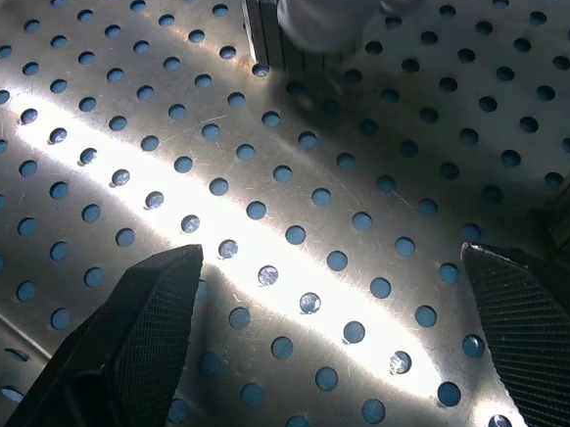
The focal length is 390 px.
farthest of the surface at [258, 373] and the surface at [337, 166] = The surface at [337, 166]
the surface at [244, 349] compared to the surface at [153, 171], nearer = The surface at [244, 349]
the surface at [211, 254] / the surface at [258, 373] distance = 3.6cm
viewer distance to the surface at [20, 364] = 10.8cm
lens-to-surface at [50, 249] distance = 11.8cm
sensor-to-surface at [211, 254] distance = 11.6cm
